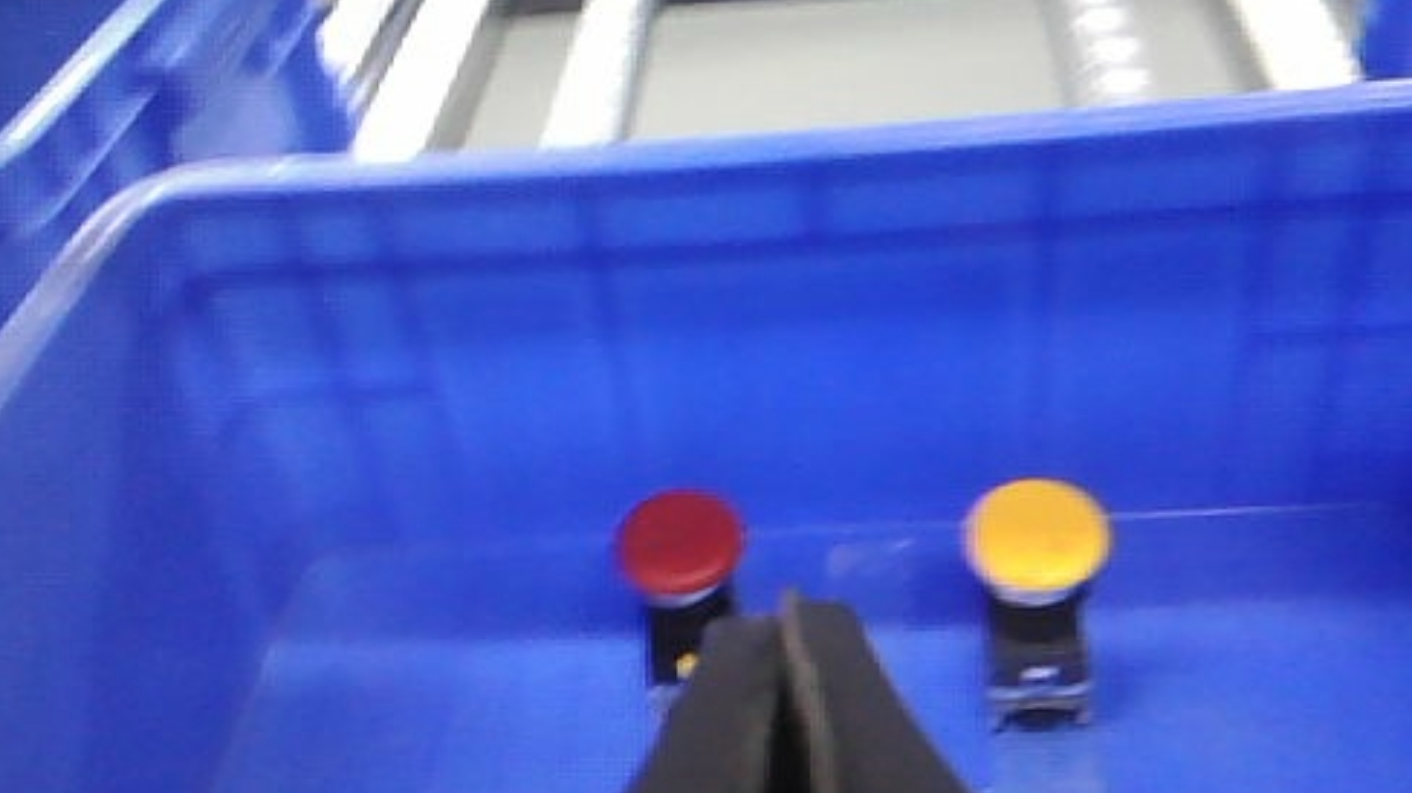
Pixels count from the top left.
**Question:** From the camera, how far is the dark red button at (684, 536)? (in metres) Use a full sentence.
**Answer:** Seen from the camera, the dark red button at (684, 536) lies at a depth of 0.423 m.

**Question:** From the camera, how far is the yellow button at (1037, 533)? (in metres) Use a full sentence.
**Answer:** Seen from the camera, the yellow button at (1037, 533) lies at a depth of 0.404 m.

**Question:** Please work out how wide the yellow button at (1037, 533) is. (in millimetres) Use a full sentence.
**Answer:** The real width of the yellow button at (1037, 533) is roughly 40 mm.

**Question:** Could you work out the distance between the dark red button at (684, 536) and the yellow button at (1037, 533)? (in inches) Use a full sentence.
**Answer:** Between the dark red button at (684, 536) and the yellow button at (1037, 533), the distance is 4.1 in.

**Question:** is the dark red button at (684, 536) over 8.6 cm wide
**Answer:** No.

